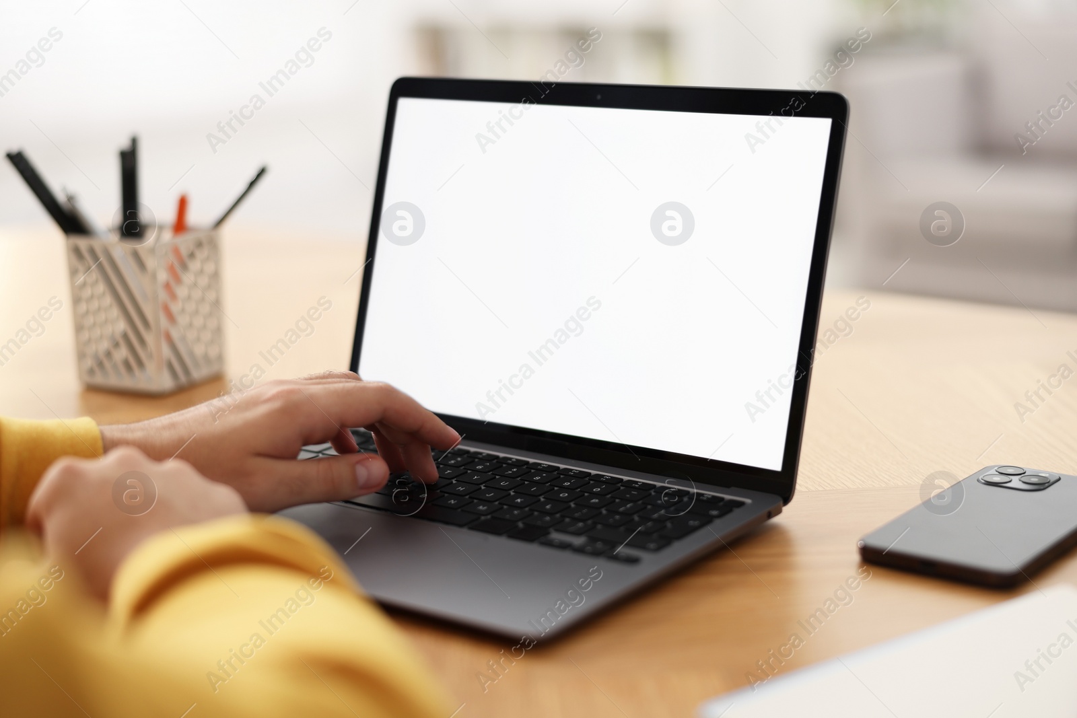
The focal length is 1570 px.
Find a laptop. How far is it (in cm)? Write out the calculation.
Position in the image: (584, 337)
Opposite edges: (455, 621), (700, 87)
Size in the image = sqrt((700 - 455)^2 + (621 - 87)^2) = 588 px
Actual size: about 30.4 cm
Distance from the camera = focal length * actual size / size in the image = 1570 * 30.4 / 588 = 81.2 cm
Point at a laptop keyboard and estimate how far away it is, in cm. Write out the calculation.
Position in the image: (544, 504)
Opposite edges: (301, 459), (738, 507)
Size in the image = sqrt((738 - 301)^2 + (507 - 459)^2) = 440 px
Actual size: about 21.0 cm
Distance from the camera = focal length * actual size / size in the image = 1570 * 21.0 / 440 = 74.9 cm
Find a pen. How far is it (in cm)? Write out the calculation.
Position in the image: (129, 192)
Opposite edges: (132, 138), (132, 237)
Size in the image = 237 - 138 = 99 px
Actual size: about 6.4 cm
Distance from the camera = focal length * actual size / size in the image = 1570 * 6.4 / 99 = 101.5 cm
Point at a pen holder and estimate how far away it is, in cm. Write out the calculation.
Position in the image: (147, 311)
Opposite edges: (136, 244), (159, 393)
Size in the image = sqrt((159 - 136)^2 + (393 - 244)^2) = 151 px
Actual size: about 9.8 cm
Distance from the camera = focal length * actual size / size in the image = 1570 * 9.8 / 151 = 101.9 cm
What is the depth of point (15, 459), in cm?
72.4
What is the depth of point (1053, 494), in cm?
77.3
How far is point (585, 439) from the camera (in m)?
0.82
